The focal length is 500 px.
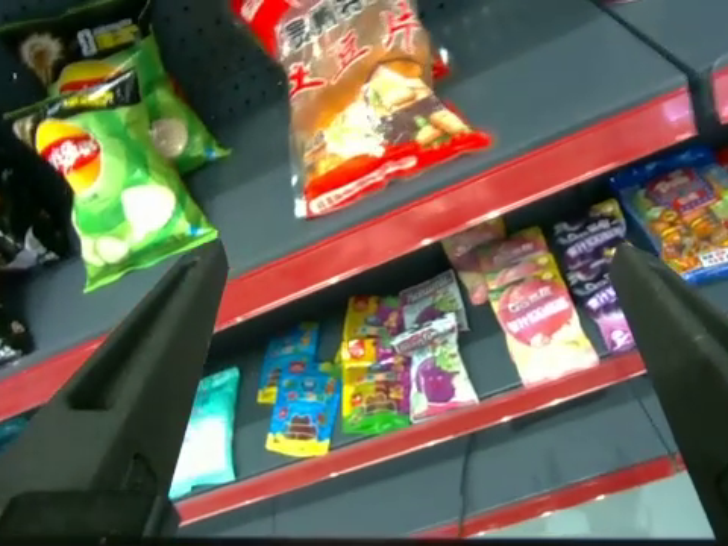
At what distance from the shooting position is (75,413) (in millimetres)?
78

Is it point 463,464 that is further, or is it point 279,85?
point 463,464

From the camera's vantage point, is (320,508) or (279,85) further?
(320,508)

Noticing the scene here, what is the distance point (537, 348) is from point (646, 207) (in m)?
0.284

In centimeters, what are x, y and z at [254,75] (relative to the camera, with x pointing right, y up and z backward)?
(-13.6, 24.7, -63.6)

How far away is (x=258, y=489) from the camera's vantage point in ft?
2.693

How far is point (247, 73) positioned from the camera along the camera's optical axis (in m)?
0.635

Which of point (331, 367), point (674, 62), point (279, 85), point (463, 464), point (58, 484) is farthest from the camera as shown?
point (463, 464)

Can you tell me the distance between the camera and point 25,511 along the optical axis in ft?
0.208

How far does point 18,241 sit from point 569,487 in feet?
3.236

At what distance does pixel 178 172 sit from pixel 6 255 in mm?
222

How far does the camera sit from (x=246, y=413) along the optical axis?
89.4 centimetres

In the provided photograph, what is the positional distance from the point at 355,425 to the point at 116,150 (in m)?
0.495

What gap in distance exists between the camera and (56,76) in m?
0.573

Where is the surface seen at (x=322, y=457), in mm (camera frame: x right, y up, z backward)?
(-64, -288, -776)

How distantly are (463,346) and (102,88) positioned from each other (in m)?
0.584

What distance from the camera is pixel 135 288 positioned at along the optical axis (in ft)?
1.721

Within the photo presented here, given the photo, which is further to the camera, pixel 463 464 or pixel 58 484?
pixel 463 464

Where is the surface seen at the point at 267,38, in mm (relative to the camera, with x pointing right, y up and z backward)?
(-92, 226, -492)

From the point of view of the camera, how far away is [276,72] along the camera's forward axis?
633 millimetres

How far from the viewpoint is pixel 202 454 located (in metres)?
0.862

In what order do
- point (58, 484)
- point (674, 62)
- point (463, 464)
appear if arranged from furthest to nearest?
point (463, 464)
point (674, 62)
point (58, 484)

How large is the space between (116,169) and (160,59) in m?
0.157
